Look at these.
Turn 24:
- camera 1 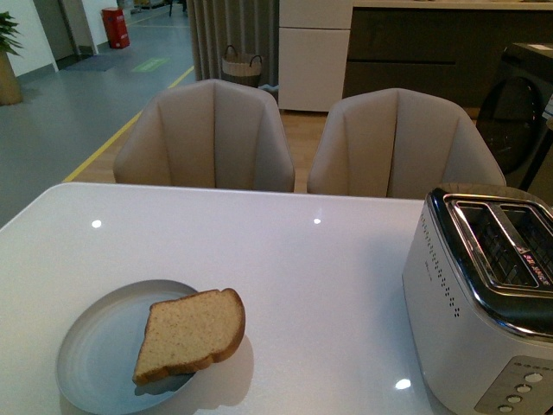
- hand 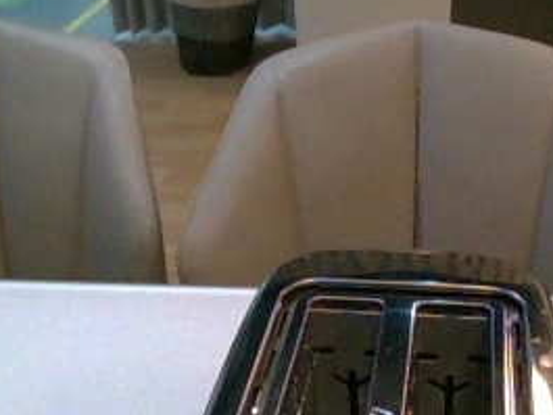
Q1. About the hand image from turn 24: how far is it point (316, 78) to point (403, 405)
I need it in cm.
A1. 59.7

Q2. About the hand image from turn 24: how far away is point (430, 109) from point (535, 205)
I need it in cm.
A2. 15.6

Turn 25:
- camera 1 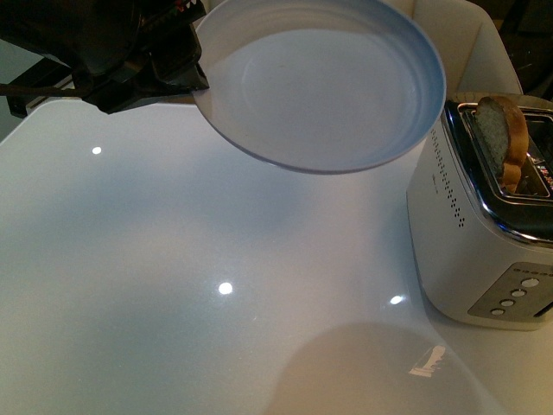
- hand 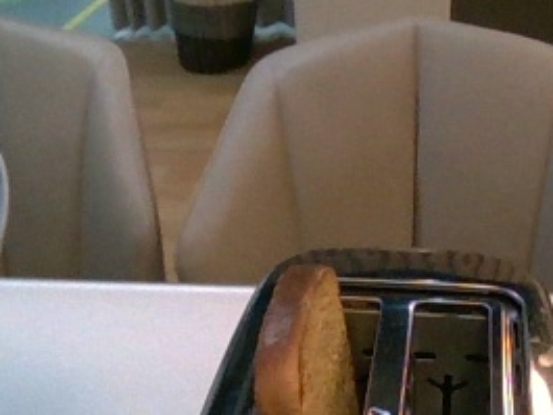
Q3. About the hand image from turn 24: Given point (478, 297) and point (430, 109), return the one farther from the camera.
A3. point (430, 109)

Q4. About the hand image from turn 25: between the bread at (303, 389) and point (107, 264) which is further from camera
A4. point (107, 264)

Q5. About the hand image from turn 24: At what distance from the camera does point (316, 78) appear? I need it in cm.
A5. 90.8

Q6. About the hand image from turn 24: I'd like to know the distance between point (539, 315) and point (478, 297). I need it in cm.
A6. 3.3

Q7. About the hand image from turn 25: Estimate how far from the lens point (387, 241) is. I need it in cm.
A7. 95.0

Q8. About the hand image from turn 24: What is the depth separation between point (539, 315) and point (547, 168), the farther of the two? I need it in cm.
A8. 47.8

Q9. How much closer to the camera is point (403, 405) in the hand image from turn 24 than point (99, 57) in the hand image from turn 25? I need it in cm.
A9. 61.6

